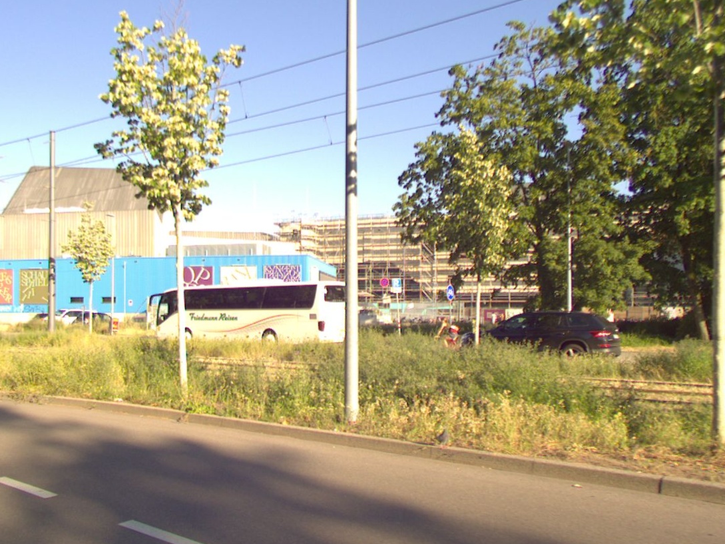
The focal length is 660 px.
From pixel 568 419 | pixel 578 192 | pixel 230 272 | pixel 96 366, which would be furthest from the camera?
pixel 230 272

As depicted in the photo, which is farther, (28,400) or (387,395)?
(28,400)

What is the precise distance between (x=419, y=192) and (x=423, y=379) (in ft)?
84.8

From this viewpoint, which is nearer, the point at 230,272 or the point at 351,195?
the point at 351,195

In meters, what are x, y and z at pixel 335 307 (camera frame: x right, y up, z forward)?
(-1.36, -1.64, 31.70)

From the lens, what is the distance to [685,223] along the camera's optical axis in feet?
106

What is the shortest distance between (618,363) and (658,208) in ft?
84.1

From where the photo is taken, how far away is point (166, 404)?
30.3 ft

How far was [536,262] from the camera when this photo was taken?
32150 millimetres

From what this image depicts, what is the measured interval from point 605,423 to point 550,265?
22.4 m

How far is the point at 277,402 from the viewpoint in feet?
30.0

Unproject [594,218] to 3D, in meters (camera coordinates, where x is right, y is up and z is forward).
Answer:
(9.63, 2.13, 29.43)

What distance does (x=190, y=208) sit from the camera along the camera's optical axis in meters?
10.5

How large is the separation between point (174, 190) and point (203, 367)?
378 centimetres

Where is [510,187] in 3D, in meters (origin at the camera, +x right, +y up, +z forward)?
(3.93, 2.20, 18.75)

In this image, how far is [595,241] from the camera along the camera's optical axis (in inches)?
1160

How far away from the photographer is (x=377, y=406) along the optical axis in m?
8.61

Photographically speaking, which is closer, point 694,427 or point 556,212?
point 694,427

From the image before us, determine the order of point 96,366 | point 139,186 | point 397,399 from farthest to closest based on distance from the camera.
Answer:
point 96,366 > point 139,186 > point 397,399

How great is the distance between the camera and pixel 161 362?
11.8m

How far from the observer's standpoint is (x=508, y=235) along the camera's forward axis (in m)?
19.3

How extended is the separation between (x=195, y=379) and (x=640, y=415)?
19.6 feet

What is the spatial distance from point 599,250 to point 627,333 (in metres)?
10.1
